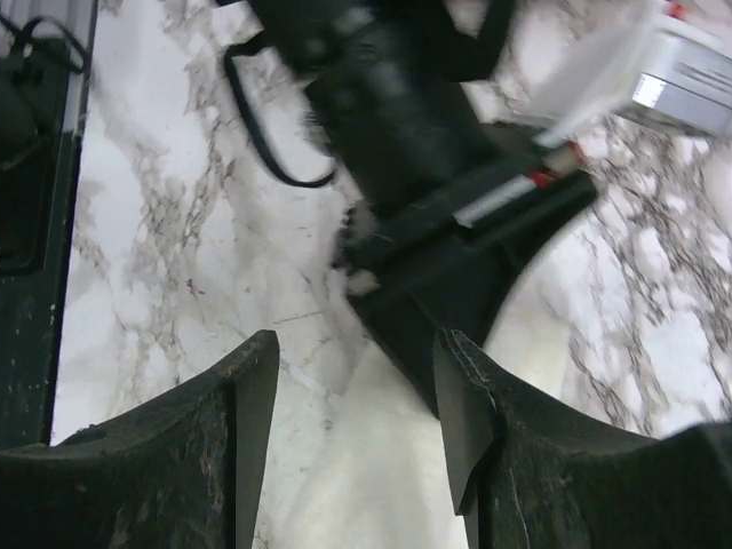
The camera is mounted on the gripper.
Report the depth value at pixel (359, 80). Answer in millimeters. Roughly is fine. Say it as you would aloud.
one hundred sixty-six millimetres
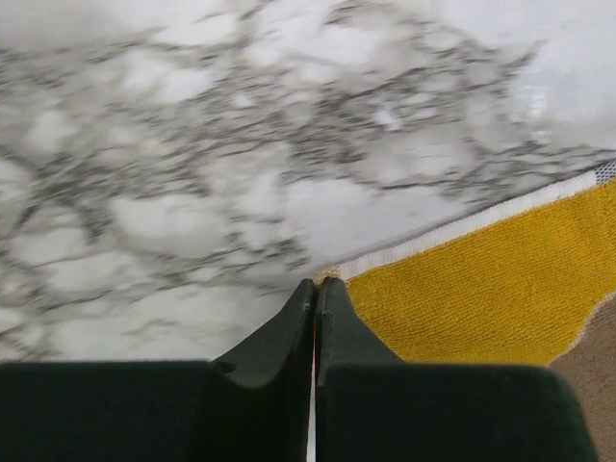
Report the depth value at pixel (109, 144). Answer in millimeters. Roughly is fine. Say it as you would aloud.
one hundred forty-four millimetres
